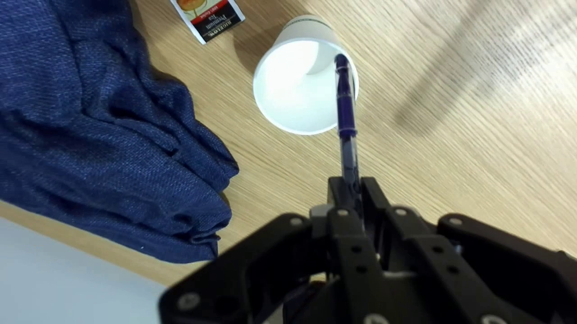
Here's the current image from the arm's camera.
Of pixel (101,34) and pixel (218,111), the camera is closer to pixel (101,34).
The distance from the camera to pixel (6,59) comes out to 301 mm.
Of pixel (16,222) and pixel (184,170), the more remote from the camera is pixel (16,222).
In the real scene, pixel (16,222) and pixel (138,135) are separated by 407 mm, point to point.
Looking through the camera, pixel (138,135) is about 367 mm away.
